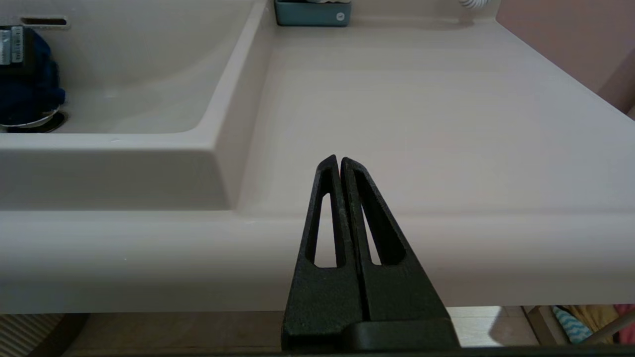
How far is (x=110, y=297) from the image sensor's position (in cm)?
20.3

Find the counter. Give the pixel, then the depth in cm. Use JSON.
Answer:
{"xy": [422, 109], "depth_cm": 31.8}

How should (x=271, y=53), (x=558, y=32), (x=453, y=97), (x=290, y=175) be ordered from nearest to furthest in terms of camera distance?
(x=290, y=175) < (x=453, y=97) < (x=271, y=53) < (x=558, y=32)

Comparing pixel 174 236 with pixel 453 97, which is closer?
pixel 174 236

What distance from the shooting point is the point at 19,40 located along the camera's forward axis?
1.164 feet

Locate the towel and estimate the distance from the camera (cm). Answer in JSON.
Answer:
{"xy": [27, 94], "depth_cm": 36.5}

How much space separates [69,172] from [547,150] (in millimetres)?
357

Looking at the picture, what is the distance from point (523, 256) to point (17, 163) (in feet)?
1.024

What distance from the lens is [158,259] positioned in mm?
191

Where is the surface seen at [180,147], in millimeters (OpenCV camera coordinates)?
(-81, -19, 184)

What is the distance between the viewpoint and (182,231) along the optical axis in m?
0.197

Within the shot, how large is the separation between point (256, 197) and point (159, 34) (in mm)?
330

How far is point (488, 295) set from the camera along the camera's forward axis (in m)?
0.216

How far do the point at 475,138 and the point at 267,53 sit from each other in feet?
0.846

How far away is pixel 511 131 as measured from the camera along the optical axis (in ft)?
0.956

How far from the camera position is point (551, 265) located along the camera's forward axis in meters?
0.201

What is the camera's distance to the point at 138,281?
0.194 m

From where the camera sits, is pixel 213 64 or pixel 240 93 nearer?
pixel 240 93

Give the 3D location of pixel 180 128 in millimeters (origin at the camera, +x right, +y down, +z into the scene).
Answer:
(-155, -58, 355)
